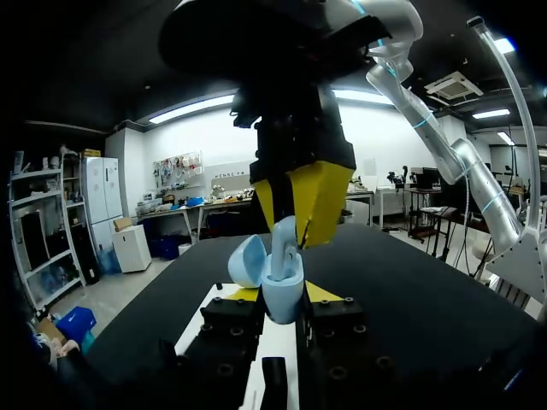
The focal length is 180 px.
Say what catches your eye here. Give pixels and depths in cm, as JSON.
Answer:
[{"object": "pale blue earbud case", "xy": [282, 295], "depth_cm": 8.7}]

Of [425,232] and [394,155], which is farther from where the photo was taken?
[394,155]

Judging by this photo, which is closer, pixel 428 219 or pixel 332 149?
pixel 332 149

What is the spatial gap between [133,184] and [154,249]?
1.445 meters

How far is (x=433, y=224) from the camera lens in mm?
2175

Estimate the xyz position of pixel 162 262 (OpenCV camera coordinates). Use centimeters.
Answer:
(-187.3, 72.3, 221.0)

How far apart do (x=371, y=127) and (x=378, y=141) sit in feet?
0.983

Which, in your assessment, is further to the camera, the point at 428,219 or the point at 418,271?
the point at 428,219

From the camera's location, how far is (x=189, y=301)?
0.277 m

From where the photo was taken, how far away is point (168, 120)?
9.096 feet

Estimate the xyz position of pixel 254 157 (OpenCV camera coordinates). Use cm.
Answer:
(-55.2, -99.8, 298.8)

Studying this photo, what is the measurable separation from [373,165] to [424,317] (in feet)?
9.569

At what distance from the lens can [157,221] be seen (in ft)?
9.332

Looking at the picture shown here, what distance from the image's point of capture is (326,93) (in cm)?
7.2

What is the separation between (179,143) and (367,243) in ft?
11.915

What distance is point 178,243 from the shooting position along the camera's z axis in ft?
8.039

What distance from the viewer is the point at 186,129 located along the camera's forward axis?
284.2cm

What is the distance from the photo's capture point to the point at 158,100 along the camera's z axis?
2.064 m
